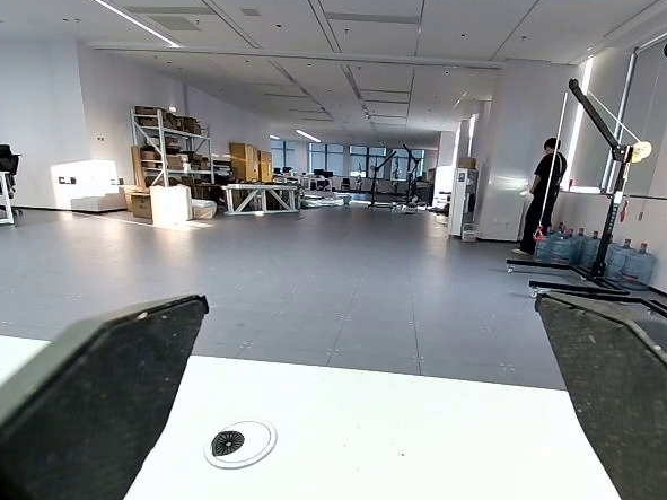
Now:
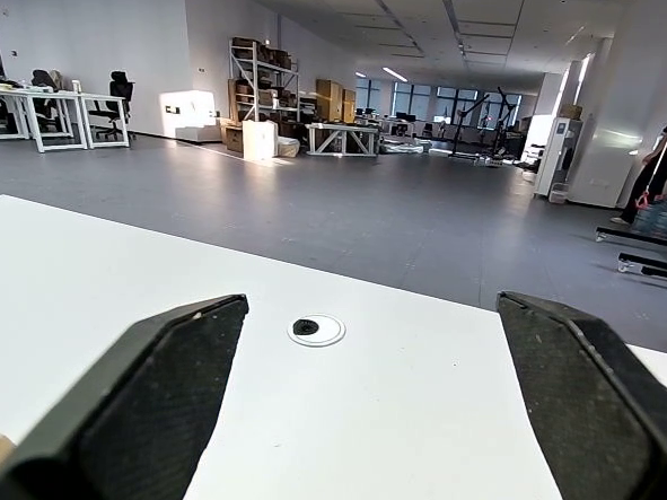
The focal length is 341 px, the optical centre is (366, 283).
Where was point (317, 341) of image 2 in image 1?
[242, 459]
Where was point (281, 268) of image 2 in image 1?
[196, 363]
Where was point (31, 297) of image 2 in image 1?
out of view
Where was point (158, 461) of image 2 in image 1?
on the gripper
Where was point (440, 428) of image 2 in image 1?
out of view
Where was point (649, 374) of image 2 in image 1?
on the gripper
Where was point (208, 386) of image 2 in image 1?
on the gripper
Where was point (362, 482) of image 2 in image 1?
out of view
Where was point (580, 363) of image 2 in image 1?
on the gripper
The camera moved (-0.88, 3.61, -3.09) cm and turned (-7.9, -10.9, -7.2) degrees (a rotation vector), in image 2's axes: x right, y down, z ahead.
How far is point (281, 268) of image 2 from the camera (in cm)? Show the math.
Match in image 1: (196, 363)
Lens distortion: small
Without the rotation = (196, 363) rotated by (7.9, 10.9, 7.2) degrees = (268, 295)
Shift in y = 295 - 268 = 27 px
Pixels from centre = 295 - 283 = 12 px
Depth = (focal length * move down - pixels from centre * move ahead) / shift = (341 * 3.61 - 12 * (-3.09)) / 27 = (1231.01 - (-37.08)) / 27 = 1268.09 / 27 = 47.0 cm
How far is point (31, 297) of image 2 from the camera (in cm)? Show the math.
Match in image 1: out of view, so can't triangulate
Estimated depth ~ 35.9 cm
